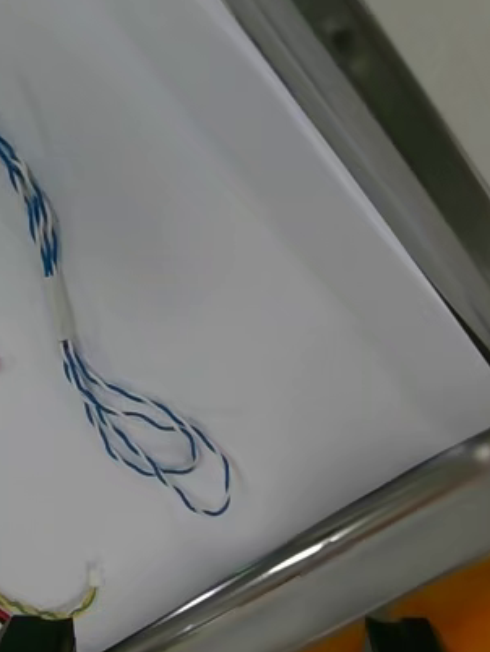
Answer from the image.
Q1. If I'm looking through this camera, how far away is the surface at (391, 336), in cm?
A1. Approximately 18.8 cm.

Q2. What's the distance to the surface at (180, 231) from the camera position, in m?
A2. The camera is 0.183 m from the surface at (180, 231).

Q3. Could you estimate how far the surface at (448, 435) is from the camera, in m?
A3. That's 0.196 m.

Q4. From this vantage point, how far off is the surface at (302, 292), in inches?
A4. 7.3 in from the camera.

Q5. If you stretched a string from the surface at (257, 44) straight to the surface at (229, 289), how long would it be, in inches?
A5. Around 2.6 in, point to point.

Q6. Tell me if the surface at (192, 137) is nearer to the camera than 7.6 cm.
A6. no

